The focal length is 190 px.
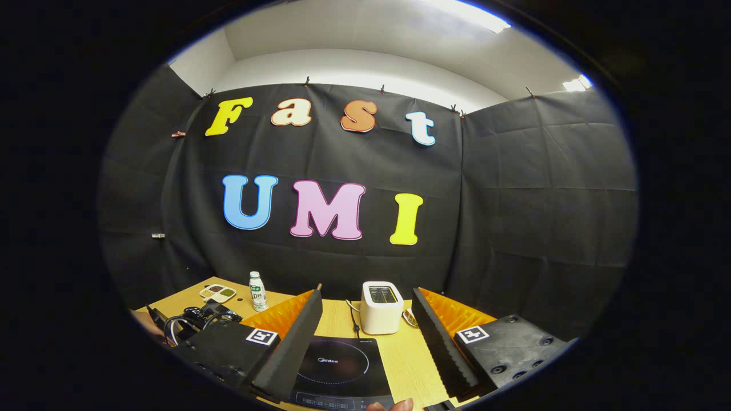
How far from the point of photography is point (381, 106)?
0.99 meters

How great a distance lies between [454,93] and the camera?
121.5 centimetres

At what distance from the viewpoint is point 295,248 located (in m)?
0.86

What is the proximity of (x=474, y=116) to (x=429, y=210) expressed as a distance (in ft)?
3.01

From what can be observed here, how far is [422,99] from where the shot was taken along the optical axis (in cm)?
110.7

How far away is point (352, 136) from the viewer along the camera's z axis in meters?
0.94

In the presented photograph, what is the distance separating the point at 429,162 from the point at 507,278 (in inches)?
34.23

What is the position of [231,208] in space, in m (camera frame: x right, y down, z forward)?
(-0.711, -0.013, 0.771)

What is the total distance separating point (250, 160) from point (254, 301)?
77.4 centimetres

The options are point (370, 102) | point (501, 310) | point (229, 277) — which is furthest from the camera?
point (370, 102)

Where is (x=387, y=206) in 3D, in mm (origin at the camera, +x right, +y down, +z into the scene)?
(110, -23, 955)

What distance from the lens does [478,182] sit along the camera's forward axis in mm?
954

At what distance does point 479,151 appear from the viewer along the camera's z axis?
969 mm

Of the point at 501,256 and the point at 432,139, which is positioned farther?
the point at 432,139

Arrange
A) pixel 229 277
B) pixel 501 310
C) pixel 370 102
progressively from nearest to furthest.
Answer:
pixel 501 310 < pixel 229 277 < pixel 370 102

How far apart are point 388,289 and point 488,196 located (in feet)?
2.61

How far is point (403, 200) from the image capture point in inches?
38.31

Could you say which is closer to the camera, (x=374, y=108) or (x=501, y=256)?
(x=501, y=256)

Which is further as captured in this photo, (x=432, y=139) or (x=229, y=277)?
(x=432, y=139)

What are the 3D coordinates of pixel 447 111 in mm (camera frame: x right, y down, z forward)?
(612, -846, 1097)

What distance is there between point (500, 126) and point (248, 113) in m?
1.57

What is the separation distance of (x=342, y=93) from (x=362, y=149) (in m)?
0.50

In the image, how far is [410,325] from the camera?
0.55 meters
